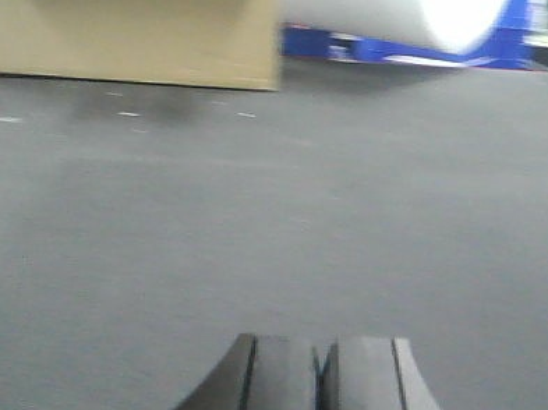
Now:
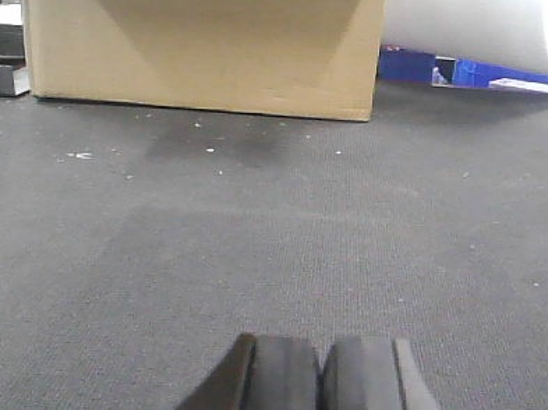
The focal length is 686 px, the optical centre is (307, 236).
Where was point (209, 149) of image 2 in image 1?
[128, 114]
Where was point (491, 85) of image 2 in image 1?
[386, 60]
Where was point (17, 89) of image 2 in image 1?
out of view
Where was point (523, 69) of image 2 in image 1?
[410, 43]
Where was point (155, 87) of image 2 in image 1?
[72, 61]
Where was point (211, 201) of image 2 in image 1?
[133, 155]
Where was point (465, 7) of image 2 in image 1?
out of view
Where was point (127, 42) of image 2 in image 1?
[43, 18]
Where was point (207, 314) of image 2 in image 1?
[137, 234]
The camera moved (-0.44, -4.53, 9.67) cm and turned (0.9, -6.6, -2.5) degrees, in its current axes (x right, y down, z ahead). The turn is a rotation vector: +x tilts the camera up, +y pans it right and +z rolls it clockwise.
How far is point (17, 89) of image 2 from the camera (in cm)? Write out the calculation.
Match in image 1: out of view, so can't triangulate
Depth ~ 91.1 cm
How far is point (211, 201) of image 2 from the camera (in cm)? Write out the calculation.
Match in image 1: (133, 155)
Lens distortion: small
Corrected for the turn = (133, 155) rotated by (-0.9, 6.6, 2.5) degrees = (219, 162)
Shift in y = 162 - 201 = -39 px
Pixels from centre = 162 - 236 = -74 px
Depth = (focal length * move down - pixels from centre * move ahead) / shift = (686 * (-4.53) - (-74) * 9.67) / (-39) = (-3107.58 - (-715.58)) / (-39) = -2392 / (-39) = 61.3 cm
